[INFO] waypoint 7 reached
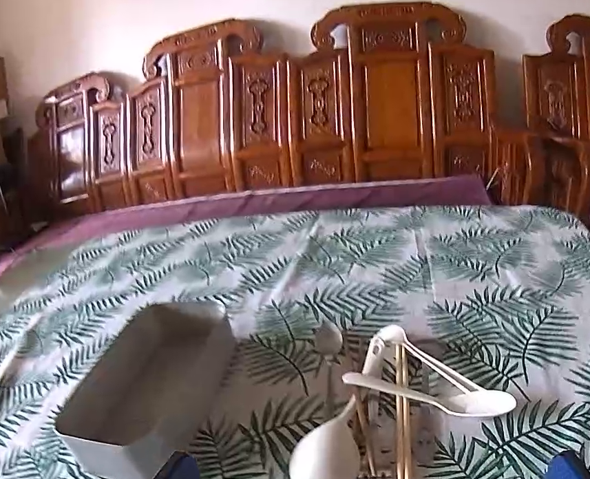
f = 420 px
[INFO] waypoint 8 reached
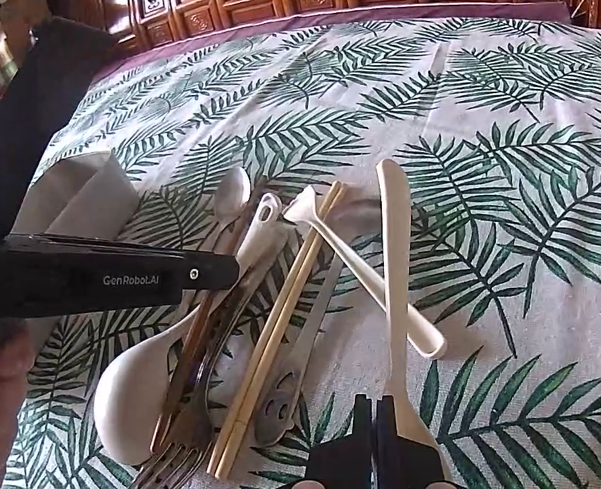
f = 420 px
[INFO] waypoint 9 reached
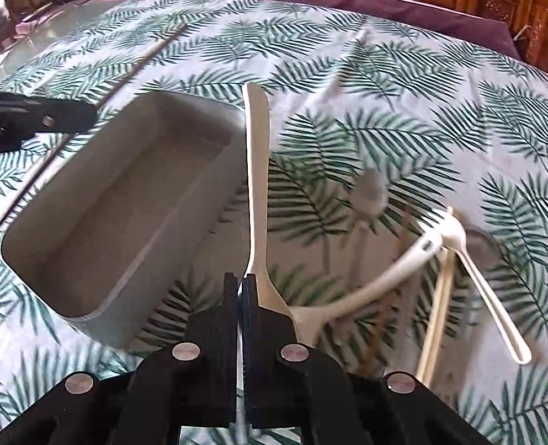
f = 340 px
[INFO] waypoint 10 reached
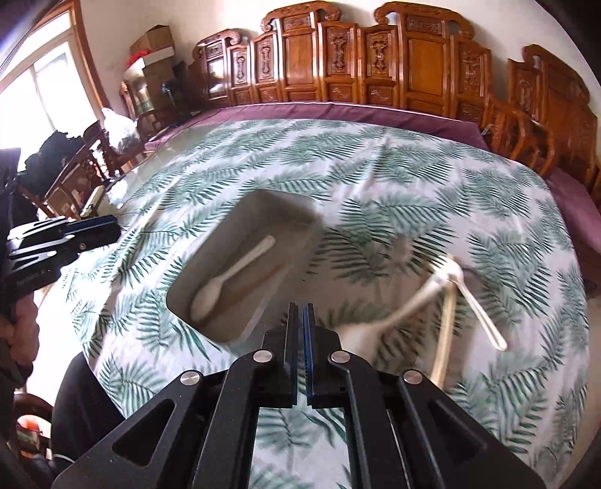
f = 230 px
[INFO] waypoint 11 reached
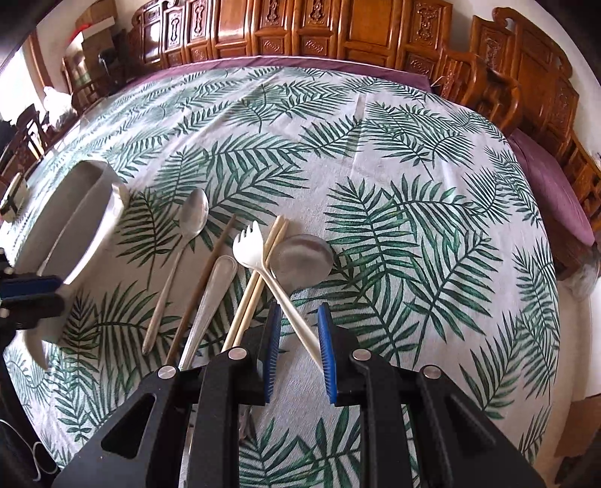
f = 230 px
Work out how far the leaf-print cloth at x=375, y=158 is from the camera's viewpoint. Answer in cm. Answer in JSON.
{"result_cm": 22.5}
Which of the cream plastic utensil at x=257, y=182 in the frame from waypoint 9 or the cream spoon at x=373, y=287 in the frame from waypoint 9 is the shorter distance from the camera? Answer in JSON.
{"result": "cream plastic utensil"}
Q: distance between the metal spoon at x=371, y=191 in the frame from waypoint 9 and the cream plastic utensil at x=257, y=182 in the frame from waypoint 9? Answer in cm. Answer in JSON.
{"result_cm": 14.6}
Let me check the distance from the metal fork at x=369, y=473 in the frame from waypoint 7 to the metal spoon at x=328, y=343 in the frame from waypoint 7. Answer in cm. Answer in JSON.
{"result_cm": 16.5}
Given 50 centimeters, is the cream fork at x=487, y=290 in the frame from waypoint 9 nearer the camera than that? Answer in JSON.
{"result": true}
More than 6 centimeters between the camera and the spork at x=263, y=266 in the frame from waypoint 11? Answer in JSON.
{"result": true}
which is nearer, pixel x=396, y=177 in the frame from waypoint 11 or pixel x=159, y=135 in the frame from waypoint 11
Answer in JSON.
{"result": "pixel x=396, y=177 in the frame from waypoint 11"}
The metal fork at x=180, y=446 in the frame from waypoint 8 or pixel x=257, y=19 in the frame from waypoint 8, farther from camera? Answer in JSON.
{"result": "pixel x=257, y=19 in the frame from waypoint 8"}
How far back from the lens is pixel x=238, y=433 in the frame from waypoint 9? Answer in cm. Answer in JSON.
{"result_cm": 17.7}
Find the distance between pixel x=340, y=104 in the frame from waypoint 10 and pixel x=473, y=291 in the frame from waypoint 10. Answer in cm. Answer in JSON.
{"result_cm": 114.1}
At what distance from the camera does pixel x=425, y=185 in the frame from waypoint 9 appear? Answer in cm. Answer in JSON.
{"result_cm": 28.5}
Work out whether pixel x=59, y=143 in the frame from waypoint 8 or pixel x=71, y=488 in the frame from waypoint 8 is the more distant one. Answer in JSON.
{"result": "pixel x=59, y=143 in the frame from waypoint 8"}
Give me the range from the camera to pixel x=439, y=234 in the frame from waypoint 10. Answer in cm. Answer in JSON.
{"result_cm": 29.1}
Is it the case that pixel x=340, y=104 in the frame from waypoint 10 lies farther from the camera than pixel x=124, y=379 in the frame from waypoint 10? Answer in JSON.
{"result": true}
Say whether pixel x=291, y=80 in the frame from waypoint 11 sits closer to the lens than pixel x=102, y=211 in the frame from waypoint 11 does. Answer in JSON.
{"result": false}
